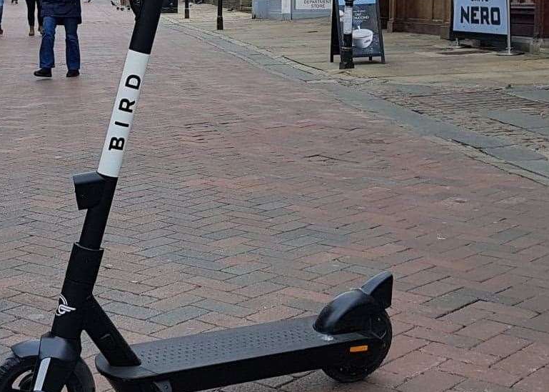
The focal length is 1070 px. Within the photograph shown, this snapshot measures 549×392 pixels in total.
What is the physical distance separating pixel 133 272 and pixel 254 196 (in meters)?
1.89

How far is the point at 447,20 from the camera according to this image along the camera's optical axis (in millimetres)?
19652

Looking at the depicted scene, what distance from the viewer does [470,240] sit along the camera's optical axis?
19.0 feet

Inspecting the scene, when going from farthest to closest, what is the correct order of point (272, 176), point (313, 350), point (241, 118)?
point (241, 118) → point (272, 176) → point (313, 350)

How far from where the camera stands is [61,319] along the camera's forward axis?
10.4ft

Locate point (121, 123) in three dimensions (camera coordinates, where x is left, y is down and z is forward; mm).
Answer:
(450, -213, 3109)

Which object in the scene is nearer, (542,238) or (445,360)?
(445,360)

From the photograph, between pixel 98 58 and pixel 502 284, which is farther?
pixel 98 58

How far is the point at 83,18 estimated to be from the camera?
30.9 m

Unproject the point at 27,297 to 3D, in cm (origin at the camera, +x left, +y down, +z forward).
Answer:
(107, 44, 461)

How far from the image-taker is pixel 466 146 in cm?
880

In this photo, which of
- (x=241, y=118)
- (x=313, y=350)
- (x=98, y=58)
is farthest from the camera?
(x=98, y=58)

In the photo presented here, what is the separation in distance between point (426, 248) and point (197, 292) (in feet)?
4.70

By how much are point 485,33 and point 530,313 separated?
1263 cm

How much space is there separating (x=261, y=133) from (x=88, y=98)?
284 centimetres

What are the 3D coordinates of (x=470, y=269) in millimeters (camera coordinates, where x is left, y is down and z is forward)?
(-936, 349, 5226)

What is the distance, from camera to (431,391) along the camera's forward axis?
3.72 meters

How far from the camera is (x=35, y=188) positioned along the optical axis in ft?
22.7

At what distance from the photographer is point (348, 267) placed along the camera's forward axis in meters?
5.21

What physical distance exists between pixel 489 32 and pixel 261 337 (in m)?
13.6

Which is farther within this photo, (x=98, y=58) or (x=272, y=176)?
(x=98, y=58)

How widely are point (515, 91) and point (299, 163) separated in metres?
4.79

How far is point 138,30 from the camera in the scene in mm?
3144
